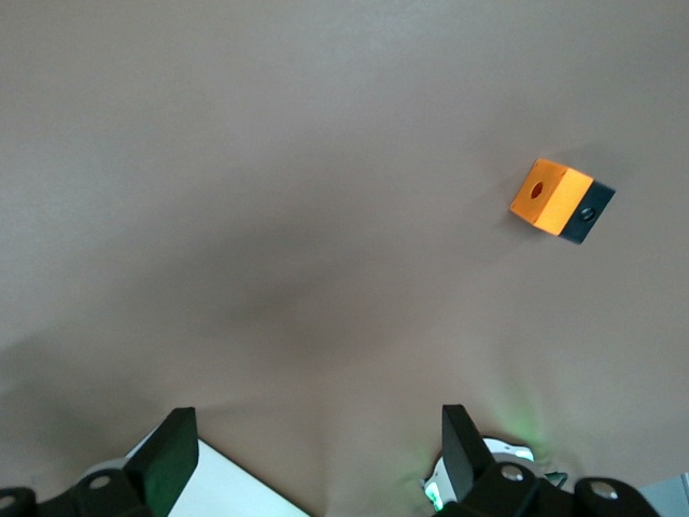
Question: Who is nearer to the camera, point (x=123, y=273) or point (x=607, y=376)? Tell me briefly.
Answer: Point (x=123, y=273) is closest.

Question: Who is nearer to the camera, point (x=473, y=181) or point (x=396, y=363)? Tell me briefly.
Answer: Point (x=473, y=181) is closest.

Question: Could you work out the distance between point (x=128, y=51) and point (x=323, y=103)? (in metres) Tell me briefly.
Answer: Somewhere around 0.221 m.

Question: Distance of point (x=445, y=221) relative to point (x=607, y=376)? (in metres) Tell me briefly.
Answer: I'd say 0.378 m.

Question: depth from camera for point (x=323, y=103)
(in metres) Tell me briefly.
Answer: Its depth is about 0.482 m.

